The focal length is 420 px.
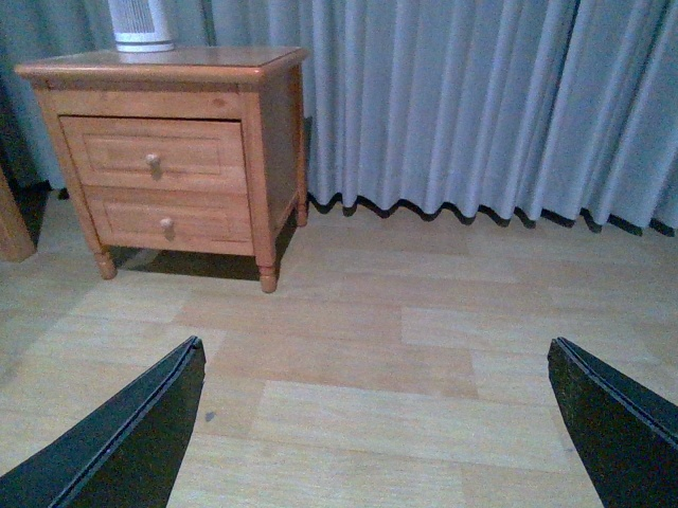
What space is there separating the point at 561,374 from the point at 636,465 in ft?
0.075

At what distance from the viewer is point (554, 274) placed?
110.9cm

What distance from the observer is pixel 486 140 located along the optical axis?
1120mm

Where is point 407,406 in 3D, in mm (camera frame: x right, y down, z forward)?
(120, 262, 745)

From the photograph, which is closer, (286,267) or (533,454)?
(533,454)

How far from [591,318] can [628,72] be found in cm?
60.7

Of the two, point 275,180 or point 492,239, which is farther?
point 492,239

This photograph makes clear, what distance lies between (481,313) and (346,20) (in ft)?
2.482

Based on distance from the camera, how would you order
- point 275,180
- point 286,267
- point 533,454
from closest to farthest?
point 533,454 < point 275,180 < point 286,267

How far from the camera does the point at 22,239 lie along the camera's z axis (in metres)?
1.105

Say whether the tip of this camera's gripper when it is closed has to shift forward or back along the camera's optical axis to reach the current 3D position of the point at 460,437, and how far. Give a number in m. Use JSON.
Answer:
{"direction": "forward", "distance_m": 0.590}

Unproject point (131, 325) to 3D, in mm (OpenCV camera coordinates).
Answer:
(-450, 144, 910)

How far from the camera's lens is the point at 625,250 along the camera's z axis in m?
1.204

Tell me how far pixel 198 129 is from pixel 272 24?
1.277 feet

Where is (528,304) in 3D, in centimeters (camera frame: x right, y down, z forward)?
(44.9, 10.8, 100.1)

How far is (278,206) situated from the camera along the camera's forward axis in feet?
2.971

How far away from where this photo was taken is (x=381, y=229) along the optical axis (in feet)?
4.267

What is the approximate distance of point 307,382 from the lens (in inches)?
31.11

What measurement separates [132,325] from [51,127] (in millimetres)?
427

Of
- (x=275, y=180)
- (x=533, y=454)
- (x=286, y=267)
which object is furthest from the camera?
(x=286, y=267)

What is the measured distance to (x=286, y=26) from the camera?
1004 mm

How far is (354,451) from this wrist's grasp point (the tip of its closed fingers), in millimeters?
634

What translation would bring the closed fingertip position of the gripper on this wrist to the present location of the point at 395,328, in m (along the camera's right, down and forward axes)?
(0.116, 0.131, 0.829)

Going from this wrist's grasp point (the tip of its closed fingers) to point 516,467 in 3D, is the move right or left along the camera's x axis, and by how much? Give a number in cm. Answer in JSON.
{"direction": "right", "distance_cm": 26.4}

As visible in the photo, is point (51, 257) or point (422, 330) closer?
point (422, 330)

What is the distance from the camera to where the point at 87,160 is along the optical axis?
2.713ft

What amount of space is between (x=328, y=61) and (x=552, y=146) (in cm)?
62.1
